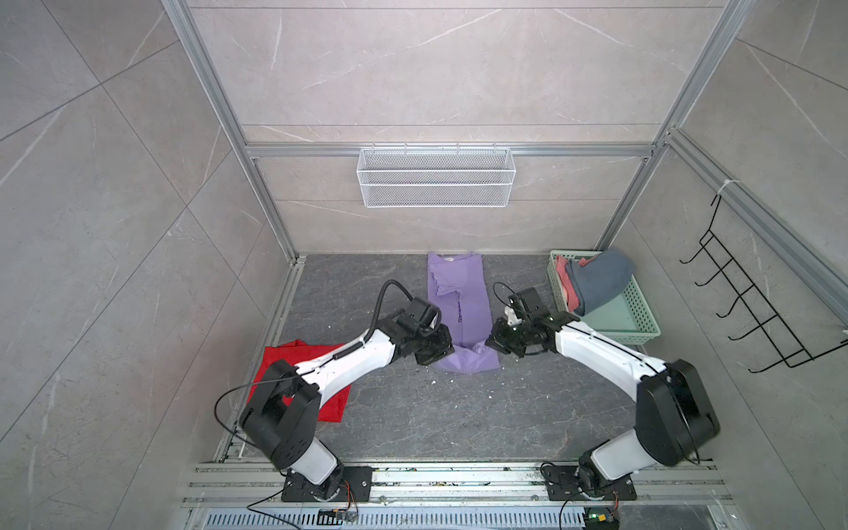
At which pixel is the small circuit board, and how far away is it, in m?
(324, 515), 0.735 m
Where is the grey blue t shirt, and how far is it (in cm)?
(601, 281), 101.4 cm
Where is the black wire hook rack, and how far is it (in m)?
(747, 291), 0.689 m
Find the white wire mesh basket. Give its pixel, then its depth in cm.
(453, 184), 95.0 cm
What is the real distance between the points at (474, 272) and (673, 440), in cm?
78.9
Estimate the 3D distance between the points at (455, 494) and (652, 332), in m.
0.714
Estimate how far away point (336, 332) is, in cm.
101.6
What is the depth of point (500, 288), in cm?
112.9
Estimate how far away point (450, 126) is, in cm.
89.1
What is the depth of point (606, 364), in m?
0.530
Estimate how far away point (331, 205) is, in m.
1.091
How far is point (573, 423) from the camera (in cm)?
84.2
